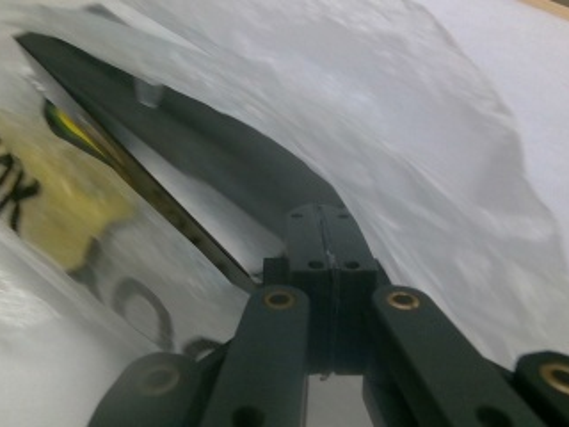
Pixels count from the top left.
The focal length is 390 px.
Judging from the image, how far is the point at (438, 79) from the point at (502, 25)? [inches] About 3.9 inches.
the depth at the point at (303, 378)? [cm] About 5.3 centimeters.
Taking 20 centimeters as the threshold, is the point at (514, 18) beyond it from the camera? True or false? true
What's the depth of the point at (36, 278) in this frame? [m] Its depth is about 0.166 meters.
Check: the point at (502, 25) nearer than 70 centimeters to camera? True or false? true
